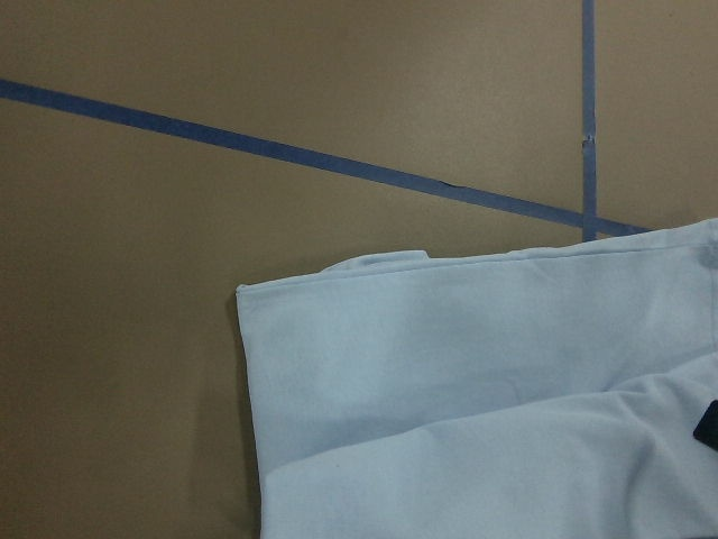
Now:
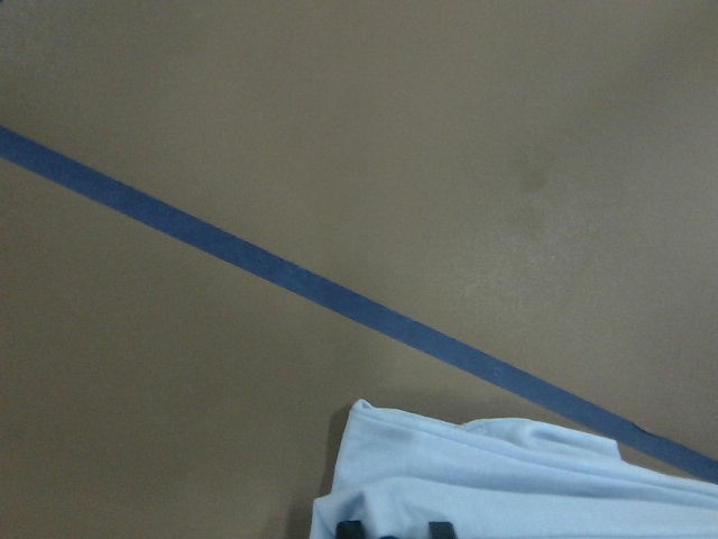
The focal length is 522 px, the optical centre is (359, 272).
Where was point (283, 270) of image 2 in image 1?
[170, 122]
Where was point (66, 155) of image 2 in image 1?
[5, 77]
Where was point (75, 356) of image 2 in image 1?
[47, 196]
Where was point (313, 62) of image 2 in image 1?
out of view
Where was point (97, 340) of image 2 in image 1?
[58, 185]
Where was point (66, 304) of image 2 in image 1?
[32, 167]
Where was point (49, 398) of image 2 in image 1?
[37, 223]
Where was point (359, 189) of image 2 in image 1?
[212, 61]
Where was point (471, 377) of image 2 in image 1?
[317, 168]
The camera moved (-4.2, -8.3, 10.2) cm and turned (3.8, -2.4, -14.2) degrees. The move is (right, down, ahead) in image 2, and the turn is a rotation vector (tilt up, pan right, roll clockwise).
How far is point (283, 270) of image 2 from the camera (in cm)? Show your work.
Match in image 1: (170, 122)
Lens distortion: small
Corrected for the turn = (170, 122) rotated by (-3.8, 2.4, 14.2) degrees = (234, 123)
Disparity in y = 123 - 270 = -147 px
Pixels from centre = 123 - 272 = -149 px
Depth = (focal length * move down - pixels from centre * move ahead) / disparity = (522 * (-8.3) - (-149) * 10.2) / (-147) = (-4332.6 - (-1519.8)) / (-147) = -2812.8 / (-147) = 19.1 cm
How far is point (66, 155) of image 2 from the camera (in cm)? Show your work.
Match in image 1: (5, 77)
Lens distortion: small
Corrected for the turn = (5, 77) rotated by (-3.8, 2.4, 14.2) degrees = (96, 46)
Disparity in y = 46 - 155 = -109 px
Pixels from centre = 46 - 272 = -226 px
Depth = (focal length * move down - pixels from centre * move ahead) / disparity = (522 * (-8.3) - (-226) * 10.2) / (-109) = (-4332.6 - (-2305.2)) / (-109) = -2027.4 / (-109) = 18.6 cm
